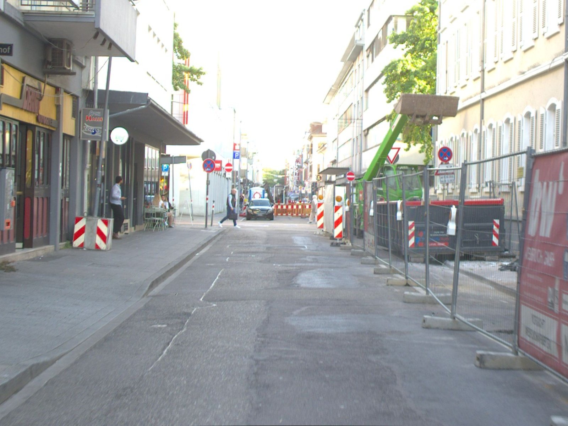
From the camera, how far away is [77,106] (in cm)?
2801

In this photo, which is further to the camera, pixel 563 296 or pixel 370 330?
pixel 370 330

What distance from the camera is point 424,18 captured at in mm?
73748

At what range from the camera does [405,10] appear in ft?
247

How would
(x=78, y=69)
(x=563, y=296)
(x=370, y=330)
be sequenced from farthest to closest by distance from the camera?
(x=78, y=69)
(x=370, y=330)
(x=563, y=296)

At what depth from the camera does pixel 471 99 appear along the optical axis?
45.4 m

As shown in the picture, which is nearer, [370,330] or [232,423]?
[232,423]

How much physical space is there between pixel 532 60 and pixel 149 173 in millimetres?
15342

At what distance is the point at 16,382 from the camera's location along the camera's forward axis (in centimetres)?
934

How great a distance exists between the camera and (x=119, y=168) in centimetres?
3444

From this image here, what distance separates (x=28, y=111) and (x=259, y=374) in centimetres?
1373

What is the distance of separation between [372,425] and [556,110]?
24.2 m

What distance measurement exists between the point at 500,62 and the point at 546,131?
7.88 meters

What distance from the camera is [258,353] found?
11.8m

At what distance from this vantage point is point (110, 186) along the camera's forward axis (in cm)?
2912

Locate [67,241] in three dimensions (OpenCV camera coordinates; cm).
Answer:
(-479, 63, 2694)

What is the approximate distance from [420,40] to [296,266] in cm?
4722

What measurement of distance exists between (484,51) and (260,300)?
87.2 ft

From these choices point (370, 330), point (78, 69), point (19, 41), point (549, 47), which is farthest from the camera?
point (549, 47)

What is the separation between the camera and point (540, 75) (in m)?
33.1

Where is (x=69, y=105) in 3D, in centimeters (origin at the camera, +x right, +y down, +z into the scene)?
(-472, -235, 2683)

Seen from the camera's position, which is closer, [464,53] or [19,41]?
[19,41]

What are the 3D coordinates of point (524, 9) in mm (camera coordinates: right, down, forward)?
(6986, -5883, 35261)
